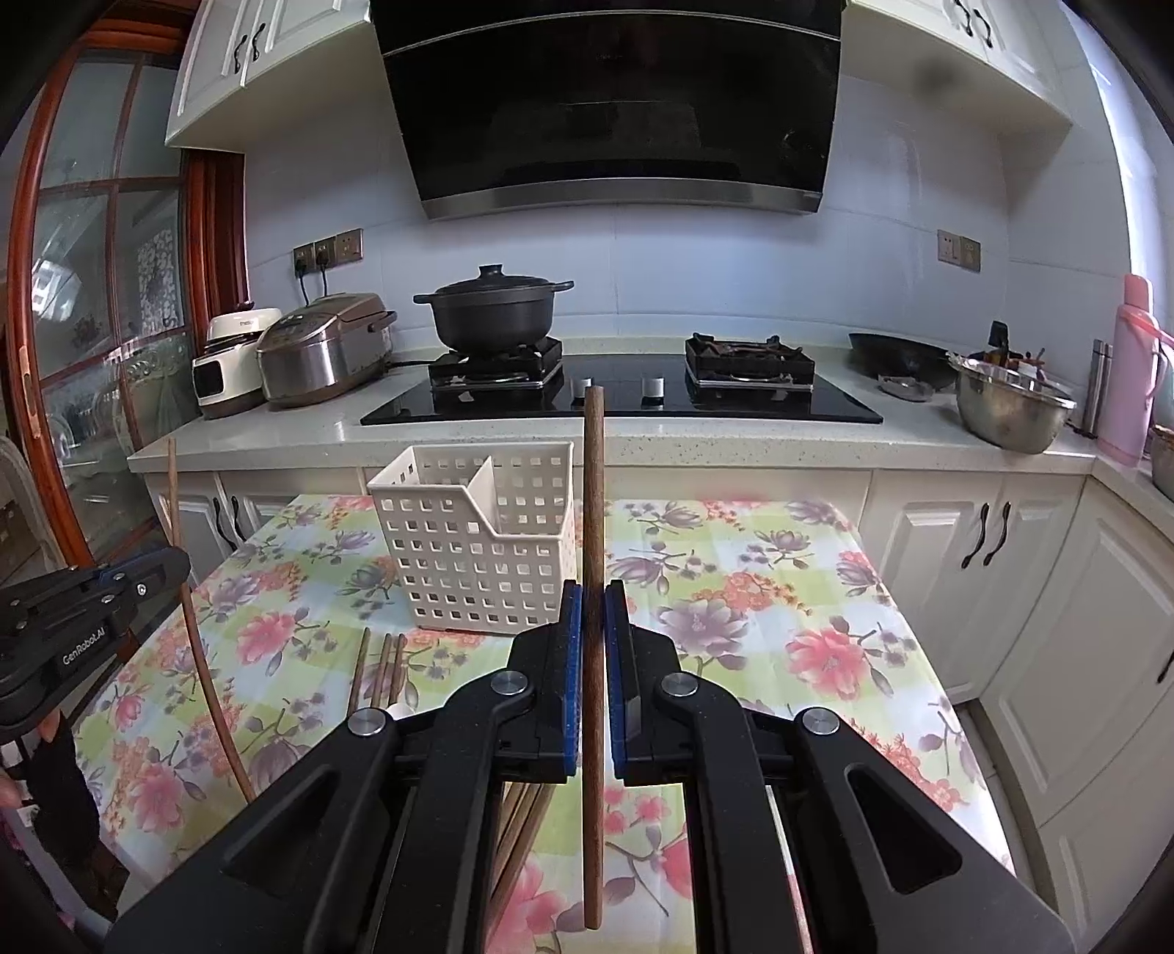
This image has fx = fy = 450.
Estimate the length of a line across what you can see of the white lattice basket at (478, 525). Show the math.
Real size ≈ 16.0 cm
Opposite edges: (470, 444), (474, 630)
Size in the image = √((474 - 470)² + (630 - 444)²) = 186 px
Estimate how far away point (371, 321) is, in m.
0.88
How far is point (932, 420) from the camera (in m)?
0.58
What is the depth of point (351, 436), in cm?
59.9
